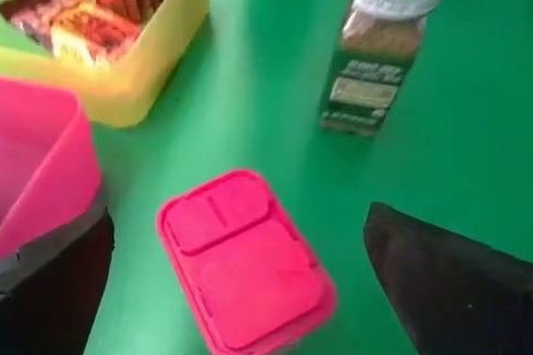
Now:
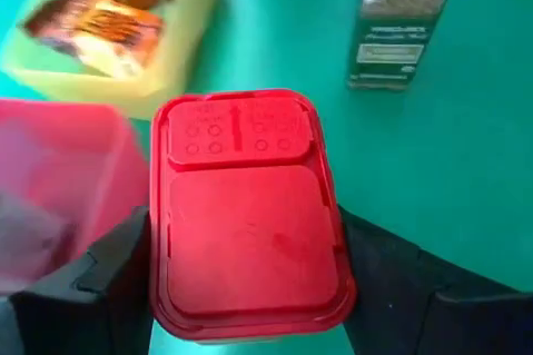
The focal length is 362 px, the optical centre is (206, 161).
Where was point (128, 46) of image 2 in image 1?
[103, 46]
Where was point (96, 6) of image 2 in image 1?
[79, 6]
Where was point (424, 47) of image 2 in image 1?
[397, 90]
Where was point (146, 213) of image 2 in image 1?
on the gripper
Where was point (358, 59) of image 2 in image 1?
[332, 96]
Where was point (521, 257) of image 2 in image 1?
hidden
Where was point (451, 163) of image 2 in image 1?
[413, 212]
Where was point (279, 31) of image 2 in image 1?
[258, 66]
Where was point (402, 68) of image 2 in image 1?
[373, 112]
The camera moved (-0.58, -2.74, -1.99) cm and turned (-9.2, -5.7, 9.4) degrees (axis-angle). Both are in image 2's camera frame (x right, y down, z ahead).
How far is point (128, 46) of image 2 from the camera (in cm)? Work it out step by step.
In image 1: (103, 46)
Lens distortion: small
With the camera's turn undone = (103, 46) rotated by (9.2, 5.7, -9.4) degrees = (113, -1)
Shift in y = -1 - 46 = -47 px
Pixels from centre = -1 - 161 = -162 px
Depth = (focal length * move down - pixels from centre * move ahead) / shift = (362 * (-2.74) - (-162) * (-1.99)) / (-47) = (-991.88 - 322.38) / (-47) = -1314.26 / (-47) = 28.0 cm
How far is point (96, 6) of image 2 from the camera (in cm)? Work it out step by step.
In image 1: (79, 6)
Lens distortion: small
With the camera's turn undone = (79, 6) rotated by (9.2, 5.7, -9.4) degrees = (80, -39)
Shift in y = -39 - 6 = -45 px
Pixels from centre = -39 - 161 = -200 px
Depth = (focal length * move down - pixels from centre * move ahead) / shift = (362 * (-2.74) - (-200) * (-1.99)) / (-45) = (-991.88 - 398) / (-45) = -1389.88 / (-45) = 30.9 cm
